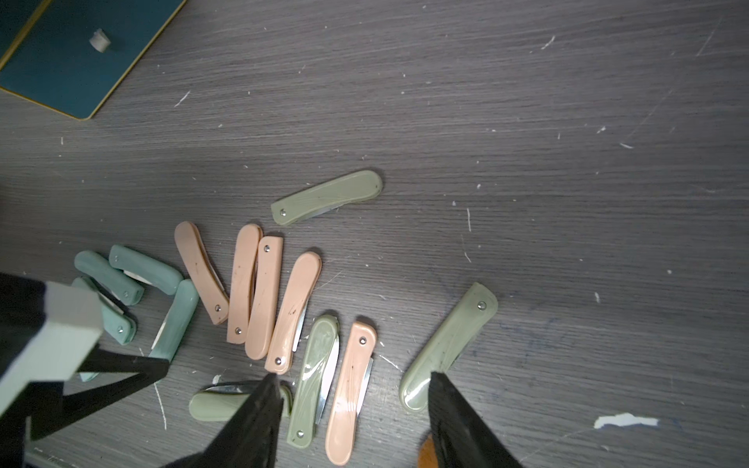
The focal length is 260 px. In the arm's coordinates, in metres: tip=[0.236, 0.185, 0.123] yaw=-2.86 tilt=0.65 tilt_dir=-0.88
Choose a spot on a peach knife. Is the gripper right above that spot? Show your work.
Peach knife: pixel (350, 389)
Going straight down, the gripper lands at: (406, 324)
Error right in the image ≈ -0.042 m
Error up in the image ≈ -0.047 m
Image right, in the arm's axes = (cos(yaw), sin(yaw)) = (cos(-2.86), sin(-2.86)) = (-0.961, -0.278)
Image up, in the arm's axes = (-sin(yaw), cos(yaw)) = (0.278, -0.961)
Move = error right × image right + error up × image up = -0.042 × (-0.961, -0.278) + (-0.047) × (0.278, -0.961) = (0.027, 0.057) m
Goal = tip + move = (0.236, 0.185) + (0.027, 0.057) = (0.263, 0.242) m
Distance to move = √(0.027² + 0.057²) = 0.063 m
Lined up (within 0.02 m)? 0.063 ≥ 0.02, so no
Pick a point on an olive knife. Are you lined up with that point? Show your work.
Olive knife: pixel (316, 376)
Going straight down, the gripper lands at: (406, 324)
Error right in the image ≈ -0.072 m
Error up in the image ≈ -0.043 m
Image right, in the arm's axes = (cos(yaw), sin(yaw)) = (cos(-2.86), sin(-2.86)) = (-0.961, -0.278)
Image up, in the arm's axes = (-sin(yaw), cos(yaw)) = (0.278, -0.961)
Move = error right × image right + error up × image up = -0.072 × (-0.961, -0.278) + (-0.043) × (0.278, -0.961) = (0.057, 0.061) m
Goal = tip + move = (0.236, 0.185) + (0.057, 0.061) = (0.293, 0.246) m
Distance to move = √(0.057² + 0.061²) = 0.083 m
Lined up (within 0.02 m)? 0.083 ≥ 0.02, so no
